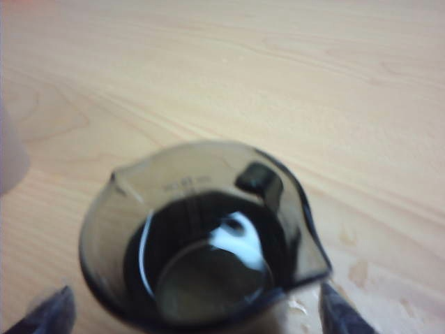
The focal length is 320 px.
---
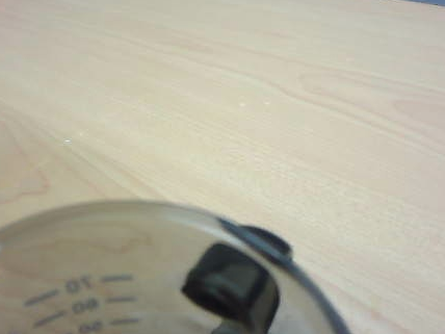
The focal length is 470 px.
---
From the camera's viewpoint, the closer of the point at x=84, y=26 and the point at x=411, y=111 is the point at x=411, y=111.
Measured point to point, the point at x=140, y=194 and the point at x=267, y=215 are 6.4 cm apart.
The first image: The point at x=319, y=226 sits 15.0 cm from the camera.
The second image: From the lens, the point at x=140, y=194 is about 23.6 cm away.
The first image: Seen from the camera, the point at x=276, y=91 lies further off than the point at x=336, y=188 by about 7.8 cm.
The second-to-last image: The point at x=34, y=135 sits 22.8 cm from the camera.
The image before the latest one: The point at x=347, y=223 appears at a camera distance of 15.0 cm.
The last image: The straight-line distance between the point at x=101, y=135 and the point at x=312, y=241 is 14.4 cm.
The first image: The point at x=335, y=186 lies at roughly 16.7 cm from the camera.
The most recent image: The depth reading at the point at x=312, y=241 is 20.8 cm.
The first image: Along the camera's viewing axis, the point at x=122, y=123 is 23.0 cm out.
